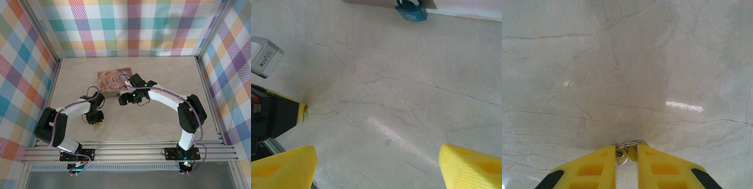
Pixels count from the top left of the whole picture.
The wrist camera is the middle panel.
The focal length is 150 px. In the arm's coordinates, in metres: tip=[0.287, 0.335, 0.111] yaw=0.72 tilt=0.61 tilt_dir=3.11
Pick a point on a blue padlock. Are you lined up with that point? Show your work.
Blue padlock: at (411, 11)
Spot straight below the gripper: (415, 120)
Offset right in the image ≈ 0.007 m, after correcting for the viewing angle (in raw pixels, the point is left of the landing spot)
Offset up in the image ≈ 0.105 m
Image right, in the arm's axes = (cos(yaw), sin(yaw)) = (cos(0.72), sin(0.72)) = (0.752, 0.659)
Image up, in the arm's axes = (-sin(yaw), cos(yaw)) = (-0.659, 0.752)
Move = offset right × image right + offset up × image up = 0.007 × (0.752, 0.659) + 0.105 × (-0.659, 0.752) = (-0.064, 0.084) m
New position = tip + move = (0.287, 0.335) + (-0.064, 0.084) = (0.223, 0.419) m
Length of the move = √((-0.064)² + 0.084²) = 0.106 m
Lined up (within 0.02 m)? 0.106 ≥ 0.02, so no
